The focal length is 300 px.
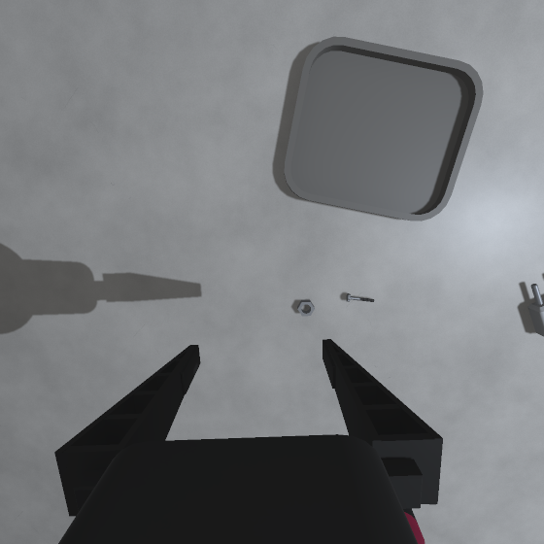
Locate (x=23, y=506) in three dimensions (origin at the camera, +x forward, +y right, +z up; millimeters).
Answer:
(331, -278, -263)

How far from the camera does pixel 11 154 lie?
0.793 ft

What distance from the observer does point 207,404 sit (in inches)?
11.44

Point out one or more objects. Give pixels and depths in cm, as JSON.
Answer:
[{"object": "bolt", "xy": [357, 298], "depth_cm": 25.4}, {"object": "nut", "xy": [306, 303], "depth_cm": 25.5}, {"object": "tray", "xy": [381, 128], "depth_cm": 22.4}]

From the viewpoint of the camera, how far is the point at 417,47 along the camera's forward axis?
0.21m

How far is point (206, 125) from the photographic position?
9.10 inches

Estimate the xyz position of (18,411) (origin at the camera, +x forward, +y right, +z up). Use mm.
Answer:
(301, -258, -142)

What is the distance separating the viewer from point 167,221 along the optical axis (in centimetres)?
25.0

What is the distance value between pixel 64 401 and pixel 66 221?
0.596 ft

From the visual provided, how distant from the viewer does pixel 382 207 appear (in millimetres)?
238

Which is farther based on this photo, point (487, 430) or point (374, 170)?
point (487, 430)

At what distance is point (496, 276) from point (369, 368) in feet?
0.44

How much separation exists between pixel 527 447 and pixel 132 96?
1.558 ft

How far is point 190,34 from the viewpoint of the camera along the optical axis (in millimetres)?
217

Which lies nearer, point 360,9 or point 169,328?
point 360,9

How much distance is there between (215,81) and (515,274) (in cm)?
29.0

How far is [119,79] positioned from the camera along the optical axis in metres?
0.23
